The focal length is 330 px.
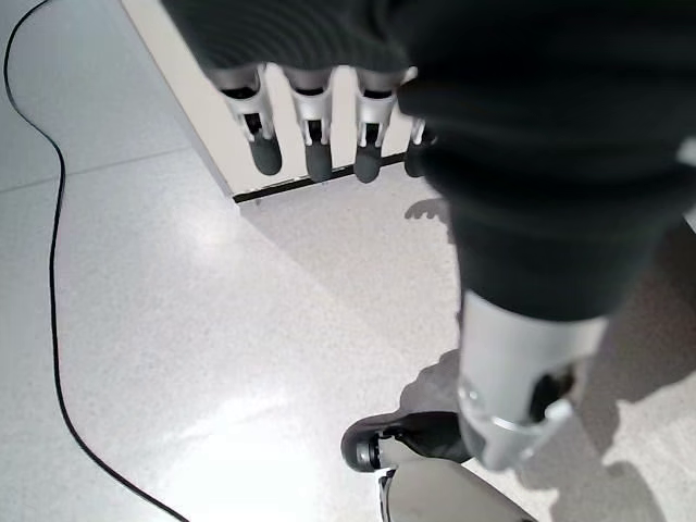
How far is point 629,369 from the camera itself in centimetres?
46.2

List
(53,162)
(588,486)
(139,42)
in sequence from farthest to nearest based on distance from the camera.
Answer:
(53,162), (588,486), (139,42)

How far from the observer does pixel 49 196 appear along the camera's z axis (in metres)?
0.581

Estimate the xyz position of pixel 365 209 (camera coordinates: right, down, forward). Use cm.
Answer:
(3.9, -13.7, 57.3)

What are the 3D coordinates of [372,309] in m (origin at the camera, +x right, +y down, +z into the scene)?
(0.044, 0.031, 0.504)

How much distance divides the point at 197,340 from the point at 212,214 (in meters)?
0.217

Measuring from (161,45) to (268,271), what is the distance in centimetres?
30.1

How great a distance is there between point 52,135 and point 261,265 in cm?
49.9

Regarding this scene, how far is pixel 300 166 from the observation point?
50.5 centimetres

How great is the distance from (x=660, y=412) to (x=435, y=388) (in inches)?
11.37

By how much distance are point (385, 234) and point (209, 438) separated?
394 mm

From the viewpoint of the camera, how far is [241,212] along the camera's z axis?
1.873 ft

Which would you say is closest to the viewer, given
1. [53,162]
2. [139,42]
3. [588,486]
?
[139,42]

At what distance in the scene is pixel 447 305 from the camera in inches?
19.86

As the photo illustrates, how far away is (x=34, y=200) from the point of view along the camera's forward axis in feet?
1.898

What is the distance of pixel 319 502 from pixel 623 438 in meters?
0.391

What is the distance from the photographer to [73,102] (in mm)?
667

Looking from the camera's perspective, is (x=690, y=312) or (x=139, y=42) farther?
(x=690, y=312)

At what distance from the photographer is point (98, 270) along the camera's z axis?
1.744ft

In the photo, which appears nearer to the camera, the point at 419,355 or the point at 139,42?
the point at 139,42

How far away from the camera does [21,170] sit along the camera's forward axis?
60.7 cm

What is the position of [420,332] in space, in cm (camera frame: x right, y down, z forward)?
(11.3, 6.3, 48.9)

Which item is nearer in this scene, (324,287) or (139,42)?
(139,42)
